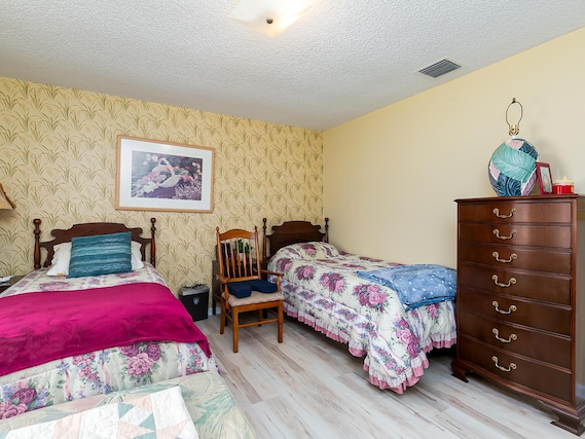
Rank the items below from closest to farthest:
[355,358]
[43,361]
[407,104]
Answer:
[43,361], [355,358], [407,104]

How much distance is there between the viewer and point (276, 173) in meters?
4.33

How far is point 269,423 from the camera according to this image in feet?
6.11

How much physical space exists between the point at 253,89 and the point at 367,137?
164 cm

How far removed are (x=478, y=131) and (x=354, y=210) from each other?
1734mm

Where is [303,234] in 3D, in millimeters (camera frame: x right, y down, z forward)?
(157, 221, 4403)

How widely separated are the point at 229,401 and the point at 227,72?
8.52 feet

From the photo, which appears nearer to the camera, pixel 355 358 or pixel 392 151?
pixel 355 358

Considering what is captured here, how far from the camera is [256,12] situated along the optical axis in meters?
1.88

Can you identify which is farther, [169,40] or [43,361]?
[169,40]

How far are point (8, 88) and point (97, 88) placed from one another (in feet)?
2.48

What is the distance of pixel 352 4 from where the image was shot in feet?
6.34

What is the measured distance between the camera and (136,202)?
3.39 m

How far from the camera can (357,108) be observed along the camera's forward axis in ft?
12.4

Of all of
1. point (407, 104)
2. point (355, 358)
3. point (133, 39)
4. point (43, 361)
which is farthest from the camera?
point (407, 104)

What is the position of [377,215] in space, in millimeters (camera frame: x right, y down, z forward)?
(1056, -52, 3847)

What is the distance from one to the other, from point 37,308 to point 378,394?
7.45 ft

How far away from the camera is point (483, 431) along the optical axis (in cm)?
185

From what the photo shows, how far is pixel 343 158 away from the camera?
172 inches

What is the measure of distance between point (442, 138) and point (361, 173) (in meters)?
1.13

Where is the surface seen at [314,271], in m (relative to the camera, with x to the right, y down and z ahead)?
(0.22, 0.55, 3.19)

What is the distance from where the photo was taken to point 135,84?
118 inches

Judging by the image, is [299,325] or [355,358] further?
[299,325]
